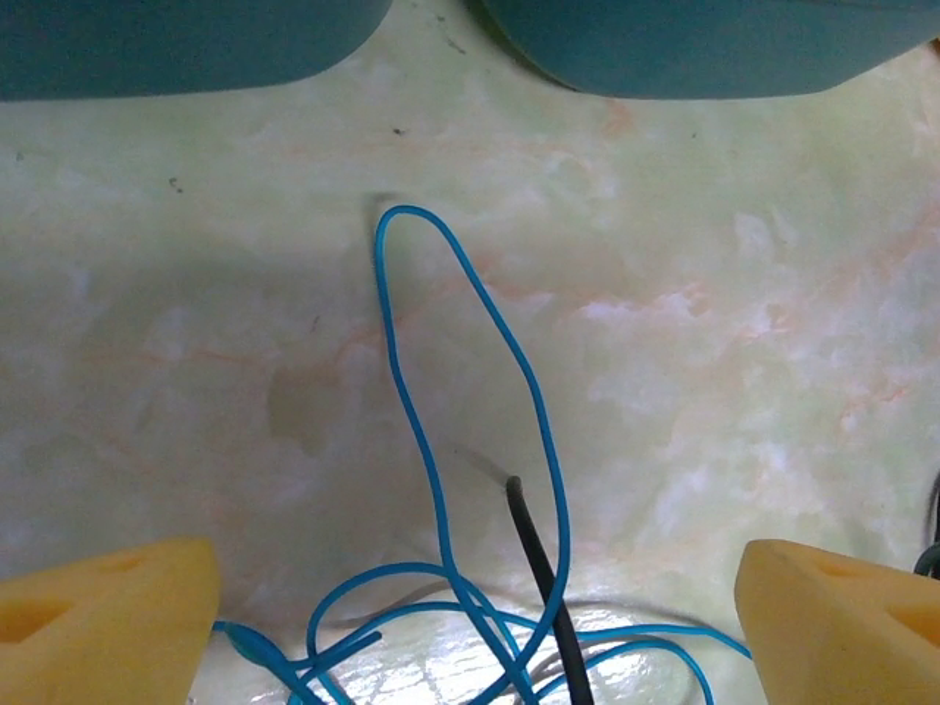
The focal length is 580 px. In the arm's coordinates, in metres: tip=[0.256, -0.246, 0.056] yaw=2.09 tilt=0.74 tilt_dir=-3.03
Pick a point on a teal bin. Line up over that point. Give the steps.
Teal bin: at (608, 47)
Where the gripper would land: (415, 506)
Gap right in the image ≈ 0.033 m
Gap up in the image ≈ 0.102 m
Image right, in the arm's axes = (cos(yaw), sin(yaw)) = (cos(2.09), sin(2.09)) = (-0.496, 0.868)
Image up, in the arm's axes = (-sin(yaw), cos(yaw)) = (-0.868, -0.496)
Move = gap right × image right + gap up × image up = 0.033 × (-0.496, 0.868) + 0.102 × (-0.868, -0.496) = (-0.105, -0.022) m
New position = tip + move = (0.256, -0.246) + (-0.105, -0.022) = (0.151, -0.268) m
Length of the move = √((-0.105)² + (-0.022)²) = 0.107 m
Already lined up (within 0.02 m)? 0.107 ≥ 0.02, so no
